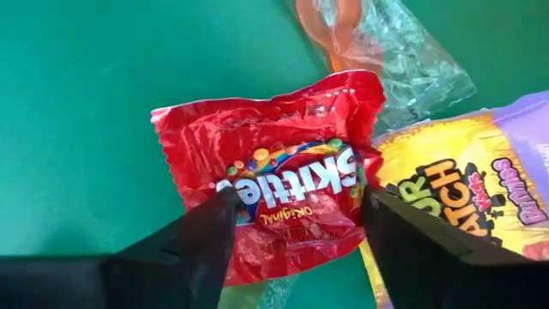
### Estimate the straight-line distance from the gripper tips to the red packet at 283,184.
20 millimeters.

